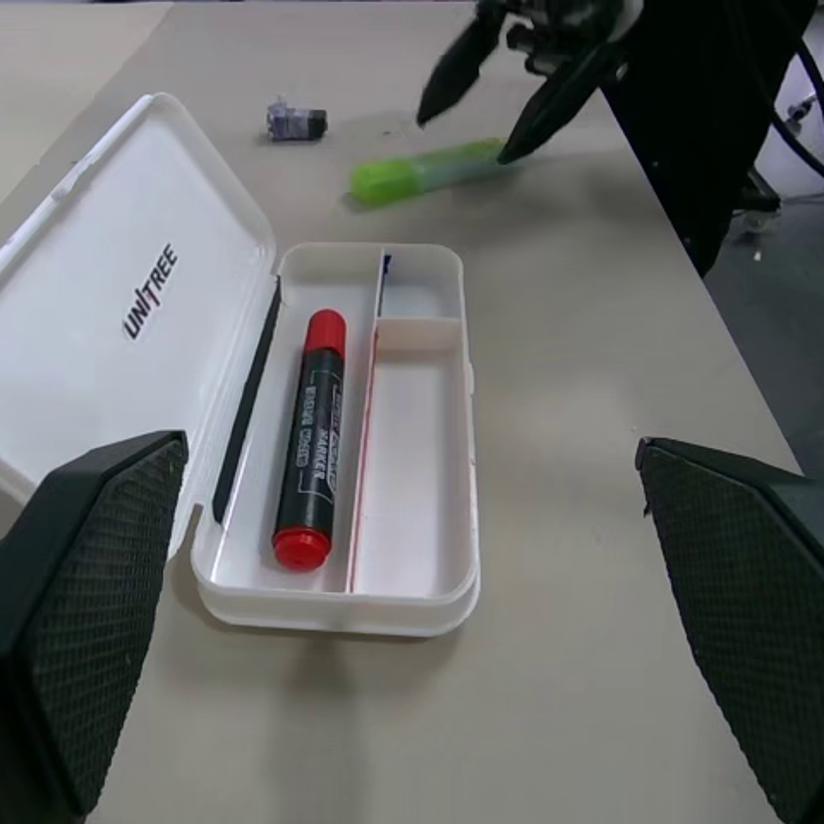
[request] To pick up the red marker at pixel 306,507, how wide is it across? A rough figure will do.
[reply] 16 mm
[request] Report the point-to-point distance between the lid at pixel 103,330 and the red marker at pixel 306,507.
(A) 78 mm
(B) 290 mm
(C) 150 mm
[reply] A
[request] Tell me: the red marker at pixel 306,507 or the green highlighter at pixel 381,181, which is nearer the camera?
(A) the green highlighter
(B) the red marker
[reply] B
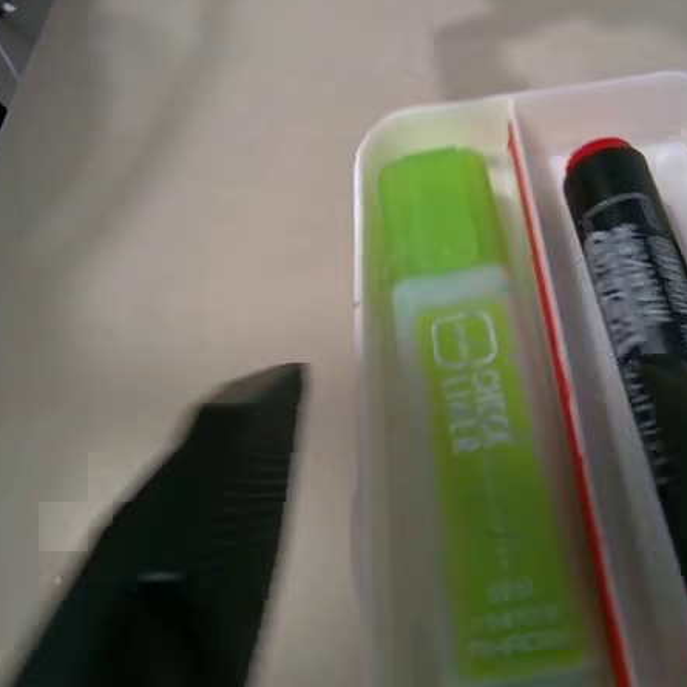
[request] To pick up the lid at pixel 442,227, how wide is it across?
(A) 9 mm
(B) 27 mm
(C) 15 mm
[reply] B
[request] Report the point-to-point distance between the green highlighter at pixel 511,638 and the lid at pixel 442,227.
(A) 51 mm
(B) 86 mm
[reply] B
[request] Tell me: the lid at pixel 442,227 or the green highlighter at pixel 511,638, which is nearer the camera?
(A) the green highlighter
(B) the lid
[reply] A
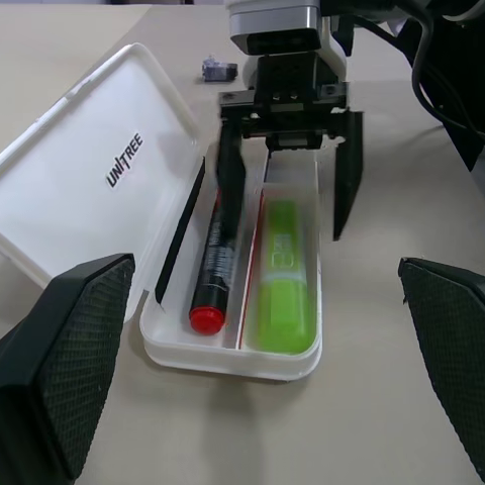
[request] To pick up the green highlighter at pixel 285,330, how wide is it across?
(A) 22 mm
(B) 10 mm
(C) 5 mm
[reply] A
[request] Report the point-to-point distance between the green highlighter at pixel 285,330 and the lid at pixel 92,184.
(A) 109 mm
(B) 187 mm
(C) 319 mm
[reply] A
